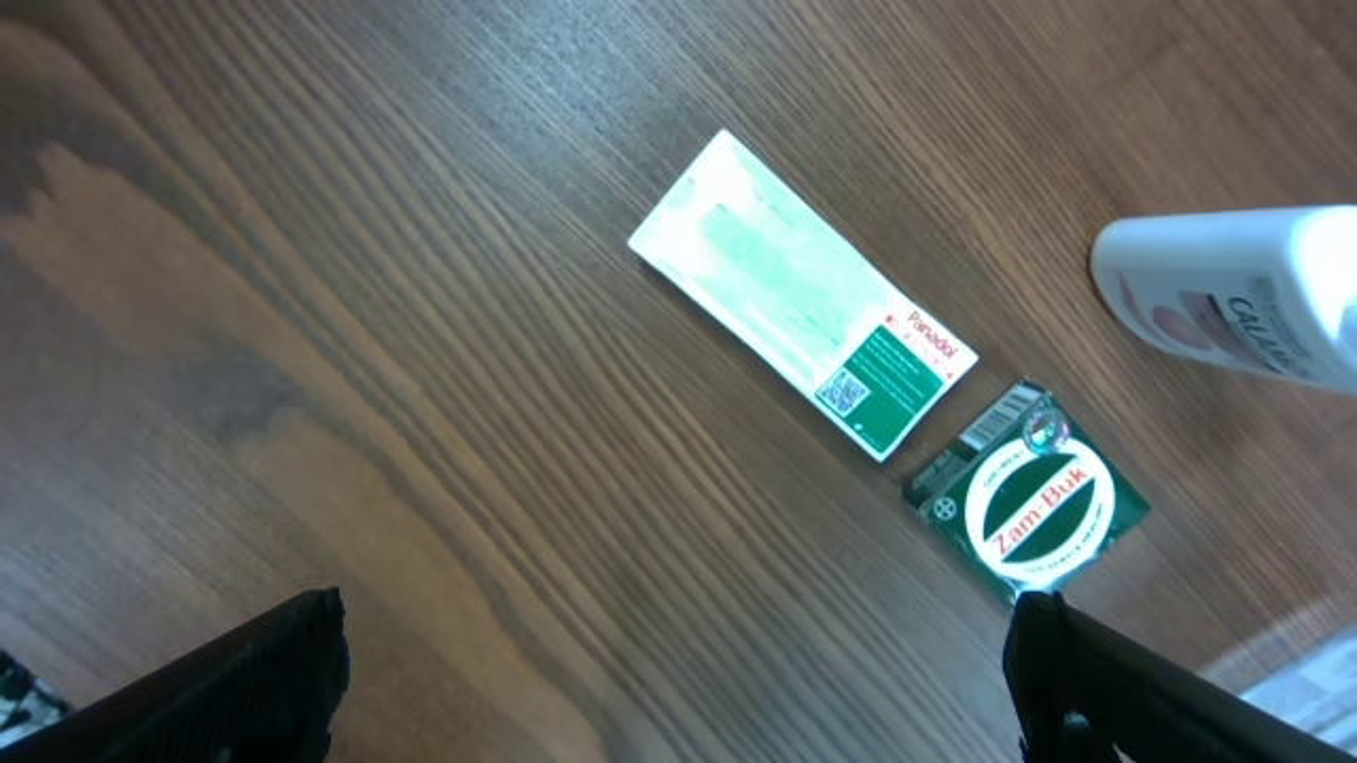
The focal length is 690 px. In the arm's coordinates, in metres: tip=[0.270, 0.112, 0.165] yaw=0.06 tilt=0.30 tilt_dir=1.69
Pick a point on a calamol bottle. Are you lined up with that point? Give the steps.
Calamol bottle: pixel (1226, 285)
Spot straight below the gripper: (685, 396)
Error right in the picture ≈ 0.151 m
Error up in the picture ≈ 0.046 m
Picture right, in the arm's axes = (cos(yaw), sin(yaw)) = (cos(0.06), sin(0.06)) = (0.998, 0.060)
Picture up, in the arm's axes = (-sin(yaw), cos(yaw)) = (-0.060, 0.998)
Move = error right × picture right + error up × picture up = 0.151 × (0.998, 0.060) + 0.046 × (-0.060, 0.998) = (0.148, 0.055) m
Goal = tip + move = (0.270, 0.112) + (0.148, 0.055) = (0.418, 0.167) m
Distance to move = √(0.148² + 0.055²) = 0.158 m
Lined up (within 0.02 m)? 0.158 ≥ 0.02, so no
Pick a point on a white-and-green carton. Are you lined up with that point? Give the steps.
White-and-green carton: pixel (732, 236)
Spot straight below the gripper: (685, 396)
Error right in the picture ≈ 0.016 m
Error up in the picture ≈ 0.060 m
Picture right, in the arm's axes = (cos(yaw), sin(yaw)) = (cos(0.06), sin(0.06)) = (0.998, 0.060)
Picture up, in the arm's axes = (-sin(yaw), cos(yaw)) = (-0.060, 0.998)
Move = error right × picture right + error up × picture up = 0.016 × (0.998, 0.060) + 0.060 × (-0.060, 0.998) = (0.012, 0.061) m
Goal = tip + move = (0.270, 0.112) + (0.012, 0.061) = (0.282, 0.173) m
Distance to move = √(0.012² + 0.061²) = 0.062 m
Lined up (within 0.02 m)? 0.062 ≥ 0.02, so no
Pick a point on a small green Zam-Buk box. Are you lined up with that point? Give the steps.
Small green Zam-Buk box: pixel (1025, 497)
Spot straight below the gripper: (685, 396)
Error right in the picture ≈ 0.123 m
Error up in the picture ≈ -0.031 m
Picture right, in the arm's axes = (cos(yaw), sin(yaw)) = (cos(0.06), sin(0.06)) = (0.998, 0.060)
Picture up, in the arm's axes = (-sin(yaw), cos(yaw)) = (-0.060, 0.998)
Move = error right × picture right + error up × picture up = 0.123 × (0.998, 0.060) + (-0.031) × (-0.060, 0.998) = (0.125, -0.024) m
Goal = tip + move = (0.270, 0.112) + (0.125, -0.024) = (0.395, 0.088) m
Distance to move = √(0.125² + (-0.024)²) = 0.127 m
Lined up (within 0.02 m)? 0.127 ≥ 0.02, so no
